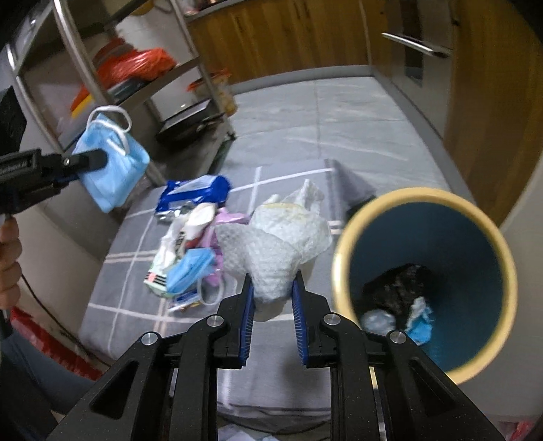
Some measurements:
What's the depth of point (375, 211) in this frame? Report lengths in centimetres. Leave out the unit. 25.8
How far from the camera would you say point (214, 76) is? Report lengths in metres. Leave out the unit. 1.070
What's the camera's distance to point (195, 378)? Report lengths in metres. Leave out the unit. 0.047
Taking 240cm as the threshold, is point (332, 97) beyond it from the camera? no
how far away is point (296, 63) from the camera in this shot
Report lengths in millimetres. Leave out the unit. 1256
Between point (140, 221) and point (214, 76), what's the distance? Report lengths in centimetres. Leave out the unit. 107.4
